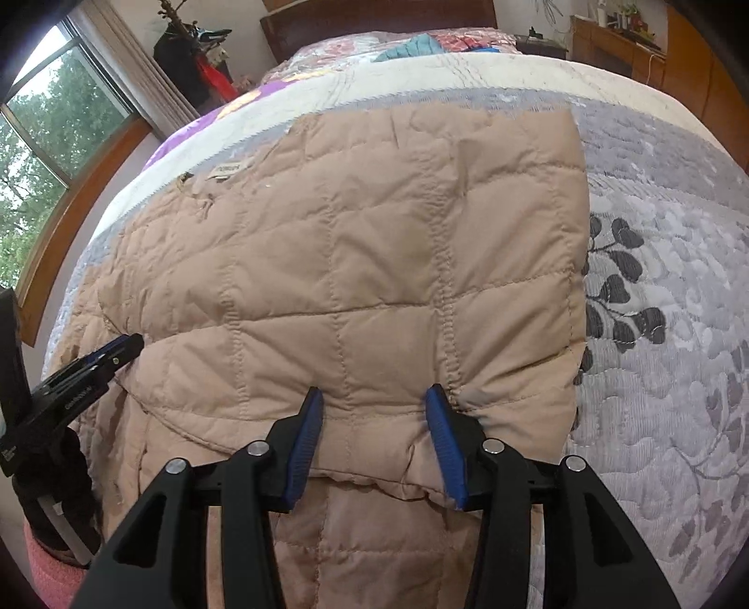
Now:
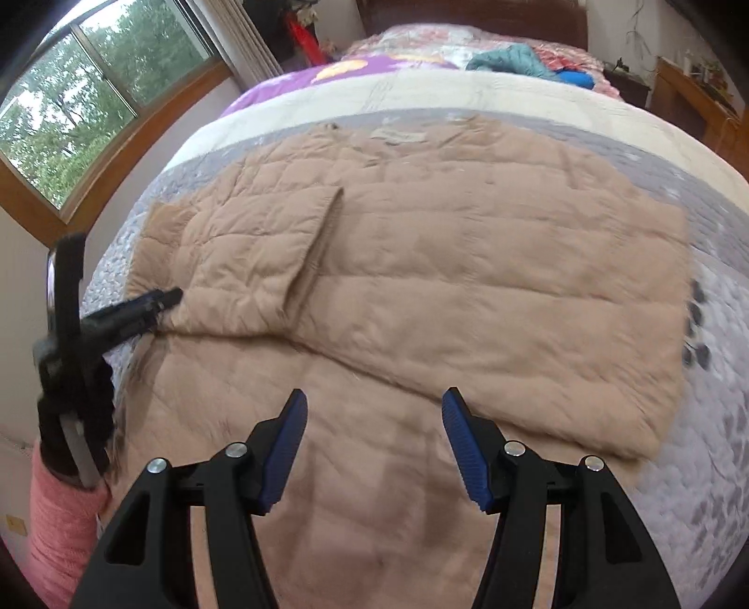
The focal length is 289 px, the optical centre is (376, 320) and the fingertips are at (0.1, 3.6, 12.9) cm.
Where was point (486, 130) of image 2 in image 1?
[304, 130]
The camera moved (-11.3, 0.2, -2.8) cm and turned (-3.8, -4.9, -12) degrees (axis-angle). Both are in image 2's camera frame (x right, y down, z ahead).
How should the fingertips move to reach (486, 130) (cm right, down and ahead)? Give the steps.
Match in image 1: (304, 130)
Lens distortion: too large to triangulate
Estimated depth: about 22.2 cm
Right of the camera: about 10.7 cm
Down from the camera: about -18.5 cm
Offset = (right, down, depth) - fingertips = (10.7, -18.5, 22.2) - (0.1, 3.6, 12.9) = (10.6, -22.1, 9.3) cm
Between the fingers? no
